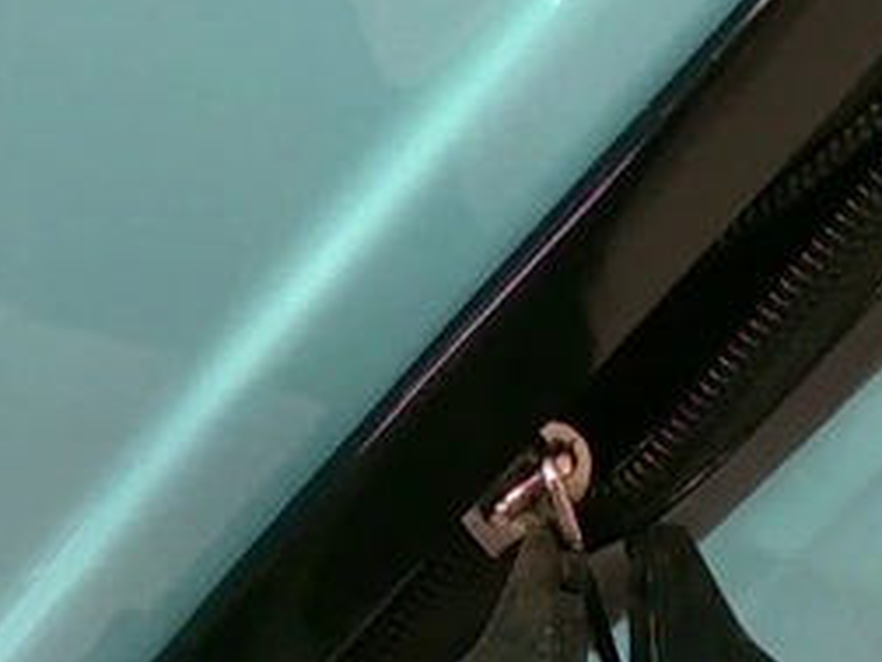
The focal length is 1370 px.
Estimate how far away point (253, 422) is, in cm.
13.1
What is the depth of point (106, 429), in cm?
12.9
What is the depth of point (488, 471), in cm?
13.8
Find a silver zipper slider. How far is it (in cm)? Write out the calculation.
Pixel: (540, 488)
Edge pixels: (509, 547), (590, 455)
Span in pixels = √((590 − 509)² + (547 − 455)²) = 123 px
Real span ≈ 1.3 cm
Distance from the camera = focal length × real span ÷ span in pixels = 1370 × 1.3 ÷ 123 = 14.5 cm
